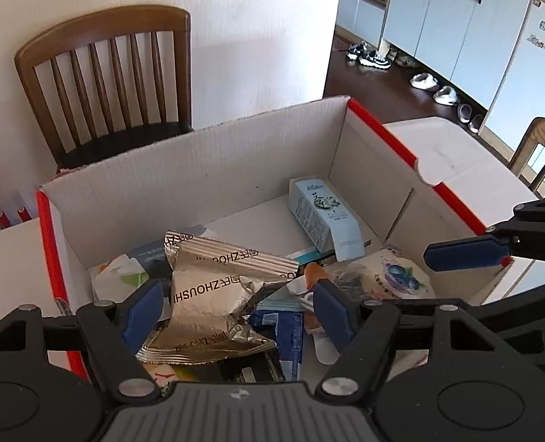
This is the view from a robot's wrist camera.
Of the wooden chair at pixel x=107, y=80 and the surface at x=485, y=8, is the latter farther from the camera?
Yep.
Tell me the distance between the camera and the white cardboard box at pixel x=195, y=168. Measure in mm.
275
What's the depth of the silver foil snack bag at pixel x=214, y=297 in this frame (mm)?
210
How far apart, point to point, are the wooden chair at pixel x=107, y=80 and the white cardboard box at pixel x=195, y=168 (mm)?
742
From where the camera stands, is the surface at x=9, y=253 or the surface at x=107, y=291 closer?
surface at x=107, y=291
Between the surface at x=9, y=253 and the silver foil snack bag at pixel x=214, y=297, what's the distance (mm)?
246
